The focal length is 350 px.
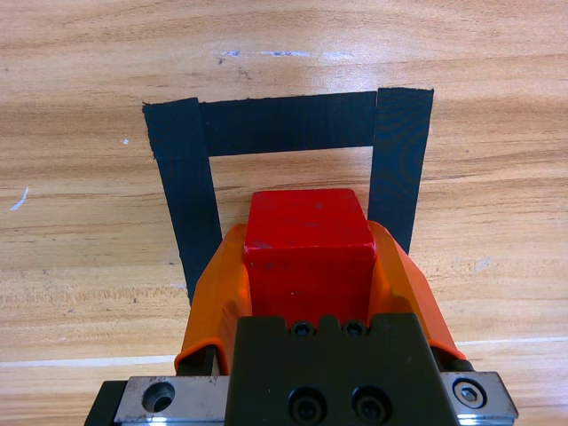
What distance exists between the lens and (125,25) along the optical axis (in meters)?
0.111

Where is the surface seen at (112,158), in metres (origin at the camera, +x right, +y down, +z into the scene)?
(-0.065, -0.022, 0.132)

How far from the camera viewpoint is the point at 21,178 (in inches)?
5.34

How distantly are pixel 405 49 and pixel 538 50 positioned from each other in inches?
1.77

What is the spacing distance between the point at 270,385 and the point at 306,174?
0.284 feet

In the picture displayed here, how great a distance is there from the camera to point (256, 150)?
132mm

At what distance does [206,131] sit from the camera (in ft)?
0.420

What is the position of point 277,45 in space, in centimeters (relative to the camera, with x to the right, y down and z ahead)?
(-0.2, -5.6, 11.4)

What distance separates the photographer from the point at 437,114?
0.126m

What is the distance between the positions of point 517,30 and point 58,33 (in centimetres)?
14.9

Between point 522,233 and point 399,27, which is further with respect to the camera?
point 522,233

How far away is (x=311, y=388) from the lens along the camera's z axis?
0.065m

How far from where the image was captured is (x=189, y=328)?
9.3 centimetres

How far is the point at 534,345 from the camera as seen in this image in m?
0.187

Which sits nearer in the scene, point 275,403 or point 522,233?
point 275,403

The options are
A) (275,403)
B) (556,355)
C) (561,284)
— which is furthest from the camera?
(556,355)

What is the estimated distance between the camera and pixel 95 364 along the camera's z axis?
0.189 metres

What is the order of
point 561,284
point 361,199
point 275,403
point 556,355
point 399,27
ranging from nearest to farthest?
point 275,403 → point 399,27 → point 361,199 → point 561,284 → point 556,355

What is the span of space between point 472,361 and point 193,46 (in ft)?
0.681

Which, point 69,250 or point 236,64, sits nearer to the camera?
point 236,64

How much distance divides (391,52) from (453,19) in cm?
2.1

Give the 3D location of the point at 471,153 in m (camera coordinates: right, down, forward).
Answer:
(0.072, -0.024, 0.133)

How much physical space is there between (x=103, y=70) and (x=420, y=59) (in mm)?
107
